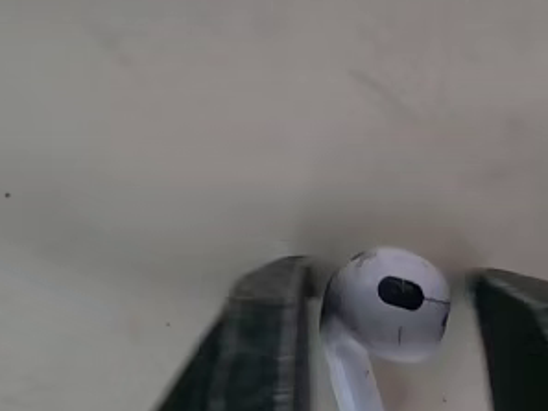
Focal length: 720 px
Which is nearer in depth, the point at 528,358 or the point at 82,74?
point at 528,358
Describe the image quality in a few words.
Soft, slightly blurry and dimly lit.
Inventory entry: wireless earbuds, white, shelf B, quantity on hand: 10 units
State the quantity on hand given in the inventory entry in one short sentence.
The quantity on hand is 10 units.
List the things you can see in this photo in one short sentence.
A white earbud with a stem sits between two dark gripper fingers over a pale, plain surface.
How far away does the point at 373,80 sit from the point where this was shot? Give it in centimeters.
10
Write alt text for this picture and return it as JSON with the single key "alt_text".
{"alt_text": "A white stemmed earbud between two dark gripper fingers above a pale surface."}
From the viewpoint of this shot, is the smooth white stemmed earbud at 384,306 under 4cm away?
No
